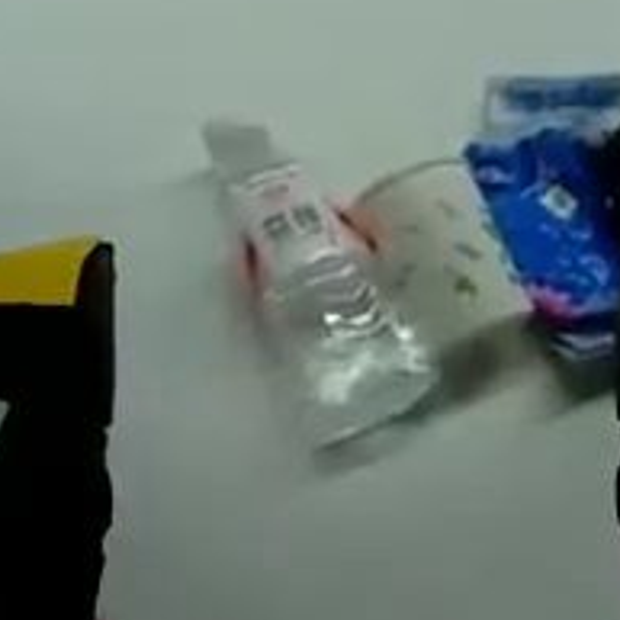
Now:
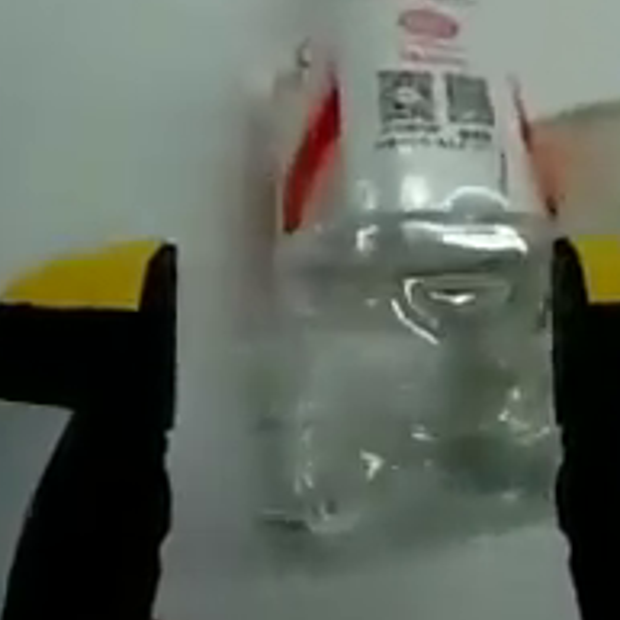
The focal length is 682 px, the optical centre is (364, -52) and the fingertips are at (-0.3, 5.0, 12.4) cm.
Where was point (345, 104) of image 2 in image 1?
[255, 242]
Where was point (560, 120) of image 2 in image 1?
[357, 204]
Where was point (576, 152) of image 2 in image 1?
[371, 214]
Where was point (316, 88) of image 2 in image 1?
[240, 242]
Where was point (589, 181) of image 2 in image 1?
[381, 224]
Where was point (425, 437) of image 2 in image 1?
[369, 378]
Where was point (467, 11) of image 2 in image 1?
[291, 176]
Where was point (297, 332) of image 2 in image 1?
[294, 361]
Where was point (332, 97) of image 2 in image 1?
[248, 242]
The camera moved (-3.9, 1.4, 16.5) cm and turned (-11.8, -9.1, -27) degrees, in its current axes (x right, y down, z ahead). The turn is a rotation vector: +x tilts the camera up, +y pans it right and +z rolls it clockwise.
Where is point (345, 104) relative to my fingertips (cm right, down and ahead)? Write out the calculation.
Match in image 1: (255, 242)
Lens distortion: too large to triangulate
Depth by eye ≈ 13.0 cm
Right of the camera = (x - centre x) * depth / focal length = (345 - 364) * 13.0 / 682 = -0.4 cm
Down from the camera = (y - centre y) * depth / focal length = (104 - (-52)) * 13.0 / 682 = 3.0 cm
Offset = (right, down, depth) - fingertips = (-0.4, 3.0, 13.0) - (-0.3, 5.0, 12.4) = (-0.1, -2.0, 0.6) cm
Between the fingers? no
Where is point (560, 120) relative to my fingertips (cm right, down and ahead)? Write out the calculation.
Match in image 1: (357, 204)
Lens distortion: too large to triangulate
Depth by eye ≈ 14.5 cm
Right of the camera ≈ 4.4 cm
Down from the camera ≈ 3.9 cm
Offset = (right, down, depth) - fingertips = (4.4, 3.9, 14.5) - (-0.3, 5.0, 12.4) = (4.7, -1.1, 2.1) cm
Between the fingers? no
